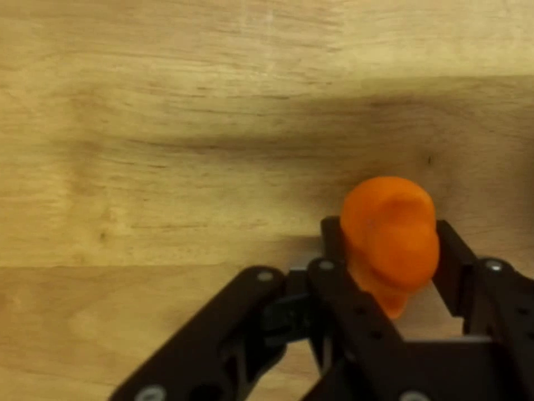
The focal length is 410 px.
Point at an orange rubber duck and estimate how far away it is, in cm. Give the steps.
Position in the image: (389, 207)
Endpoints: (380, 177), (403, 310)
Apparent size = sqrt((403 - 380)^2 + (310 - 177)^2) = 135 px
True size ≈ 5.0 cm
Distance = focal length * true size / apparent size = 410 * 5.0 / 135 = 15.2 cm
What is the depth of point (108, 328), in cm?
18.8
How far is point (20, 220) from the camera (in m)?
0.176
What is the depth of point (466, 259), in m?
0.134
